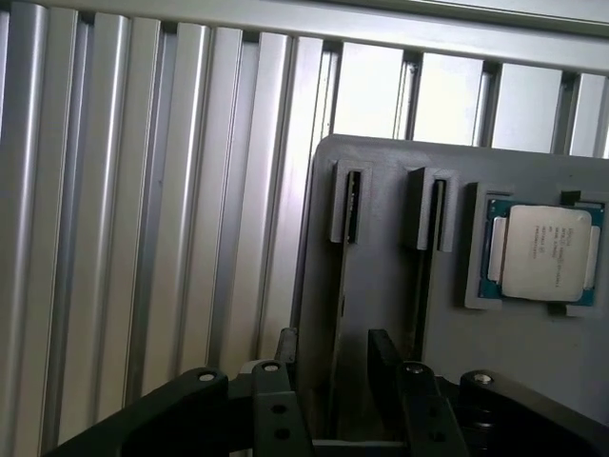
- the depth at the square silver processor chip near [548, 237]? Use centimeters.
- 16.5 cm
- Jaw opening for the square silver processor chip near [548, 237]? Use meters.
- 0.038 m
